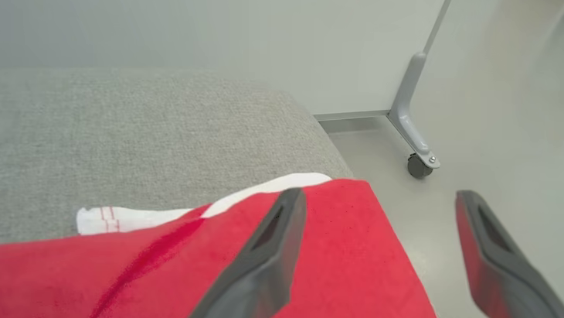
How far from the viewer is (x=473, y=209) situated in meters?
0.09

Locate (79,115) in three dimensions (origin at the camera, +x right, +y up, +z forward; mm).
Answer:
(-147, 32, 320)

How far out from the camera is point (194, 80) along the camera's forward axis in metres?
0.40

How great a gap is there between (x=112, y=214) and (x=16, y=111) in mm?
128

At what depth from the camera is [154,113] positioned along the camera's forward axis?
340 mm

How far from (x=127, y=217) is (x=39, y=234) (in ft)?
0.14

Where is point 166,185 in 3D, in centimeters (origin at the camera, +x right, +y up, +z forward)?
(-7.6, -1.8, 28.0)

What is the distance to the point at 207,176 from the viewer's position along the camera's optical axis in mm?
293

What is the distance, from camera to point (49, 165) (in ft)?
0.90

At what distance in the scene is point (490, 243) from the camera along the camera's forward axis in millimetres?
77

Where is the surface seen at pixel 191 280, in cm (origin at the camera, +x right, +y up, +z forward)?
(-3.6, -5.0, 16.7)

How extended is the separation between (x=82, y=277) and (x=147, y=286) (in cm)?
2.2

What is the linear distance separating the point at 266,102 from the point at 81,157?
0.17 meters

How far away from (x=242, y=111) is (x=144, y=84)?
3.41 inches

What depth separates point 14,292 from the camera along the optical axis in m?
0.15

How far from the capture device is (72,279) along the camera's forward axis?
0.15 m

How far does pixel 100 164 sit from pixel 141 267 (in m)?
0.14

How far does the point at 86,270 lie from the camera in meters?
0.16
